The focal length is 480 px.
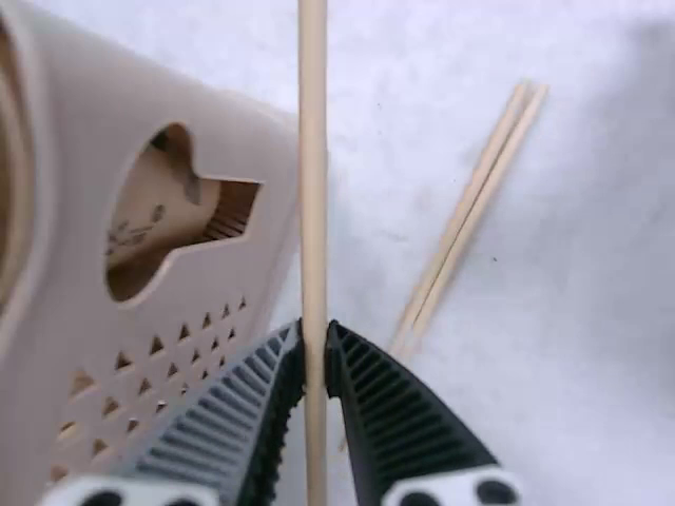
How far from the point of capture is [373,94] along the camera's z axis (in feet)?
0.683

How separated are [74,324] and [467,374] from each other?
0.170 metres

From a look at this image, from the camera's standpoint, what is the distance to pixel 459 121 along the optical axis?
0.202 m

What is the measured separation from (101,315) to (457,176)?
14.9 centimetres

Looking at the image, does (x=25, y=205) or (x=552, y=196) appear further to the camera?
(x=552, y=196)

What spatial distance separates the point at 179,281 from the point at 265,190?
5.1 cm

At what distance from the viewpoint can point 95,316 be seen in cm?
11.8

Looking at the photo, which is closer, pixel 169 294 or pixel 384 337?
pixel 169 294

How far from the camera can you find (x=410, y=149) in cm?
20.9

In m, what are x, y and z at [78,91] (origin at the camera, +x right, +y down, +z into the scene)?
(-0.045, -0.029, 0.089)

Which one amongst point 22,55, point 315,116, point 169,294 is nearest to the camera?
point 22,55

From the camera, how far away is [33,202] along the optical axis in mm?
90

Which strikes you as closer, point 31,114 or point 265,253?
point 31,114

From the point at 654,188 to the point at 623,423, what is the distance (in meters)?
0.101

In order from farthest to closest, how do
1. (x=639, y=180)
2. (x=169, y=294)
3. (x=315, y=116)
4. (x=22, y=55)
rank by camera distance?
(x=639, y=180)
(x=169, y=294)
(x=315, y=116)
(x=22, y=55)

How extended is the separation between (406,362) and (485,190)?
0.087 m

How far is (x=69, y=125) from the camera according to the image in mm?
89

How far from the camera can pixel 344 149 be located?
216mm

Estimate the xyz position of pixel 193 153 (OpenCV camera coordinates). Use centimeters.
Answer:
(-3.5, -2.5, 12.7)

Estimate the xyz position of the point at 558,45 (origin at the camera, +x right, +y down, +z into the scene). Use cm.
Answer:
(9.1, -7.8, 18.8)

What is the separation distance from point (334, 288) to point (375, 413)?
13.1cm

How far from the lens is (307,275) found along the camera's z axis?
12.5 centimetres

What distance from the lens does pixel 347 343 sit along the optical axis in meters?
0.128
